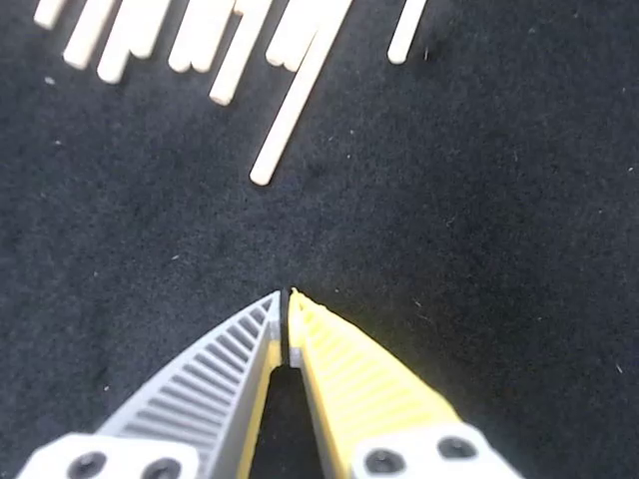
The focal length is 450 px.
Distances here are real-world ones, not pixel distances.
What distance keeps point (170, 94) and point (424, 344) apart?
120mm

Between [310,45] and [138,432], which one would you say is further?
[310,45]

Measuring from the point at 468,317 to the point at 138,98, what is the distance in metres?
0.134

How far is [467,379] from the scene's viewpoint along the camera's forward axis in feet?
0.516

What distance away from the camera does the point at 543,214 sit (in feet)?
0.541

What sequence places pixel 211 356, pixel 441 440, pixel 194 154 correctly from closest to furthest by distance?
pixel 441 440 → pixel 211 356 → pixel 194 154

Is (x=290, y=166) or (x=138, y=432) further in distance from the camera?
(x=290, y=166)

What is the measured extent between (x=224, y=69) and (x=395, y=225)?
7.8cm

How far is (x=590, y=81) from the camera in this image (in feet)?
0.559

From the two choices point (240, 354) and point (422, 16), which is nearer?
point (240, 354)

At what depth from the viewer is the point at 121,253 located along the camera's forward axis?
5.69 inches

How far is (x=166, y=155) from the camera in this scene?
148mm

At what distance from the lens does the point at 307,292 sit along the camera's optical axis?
151mm

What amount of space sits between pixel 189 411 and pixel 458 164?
121 millimetres

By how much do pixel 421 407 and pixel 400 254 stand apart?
73 millimetres

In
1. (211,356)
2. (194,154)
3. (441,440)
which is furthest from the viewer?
(194,154)

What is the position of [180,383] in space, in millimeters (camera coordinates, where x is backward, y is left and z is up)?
(-96, 27, -32)

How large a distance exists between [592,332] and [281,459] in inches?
4.71

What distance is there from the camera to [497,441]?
6.21 inches

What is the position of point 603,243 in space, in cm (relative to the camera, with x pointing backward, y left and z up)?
(-16.8, -10.9, -0.4)

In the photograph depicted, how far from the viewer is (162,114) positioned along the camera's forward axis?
0.148 metres

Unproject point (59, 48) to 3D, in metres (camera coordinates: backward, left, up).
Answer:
(-0.145, 0.079, 0.059)

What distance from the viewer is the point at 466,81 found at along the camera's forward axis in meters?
0.163
